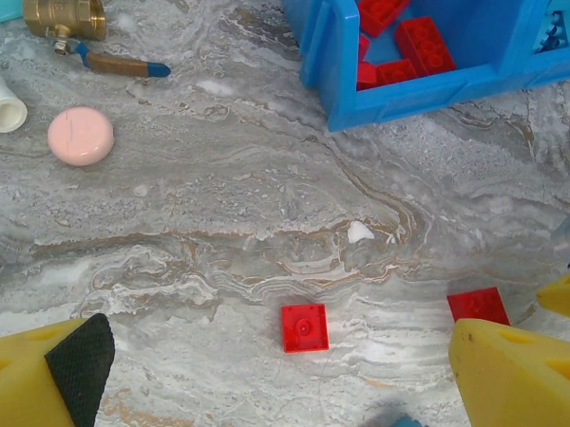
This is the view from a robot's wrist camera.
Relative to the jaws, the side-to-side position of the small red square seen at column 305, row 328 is 2.1 cm right.
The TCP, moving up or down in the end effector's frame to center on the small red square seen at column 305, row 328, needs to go 12.6 cm down.
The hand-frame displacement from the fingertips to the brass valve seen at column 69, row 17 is 17.6 cm left, 7.7 cm up and 27.6 cm forward.
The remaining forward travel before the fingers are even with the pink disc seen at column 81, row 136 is 21.2 cm.
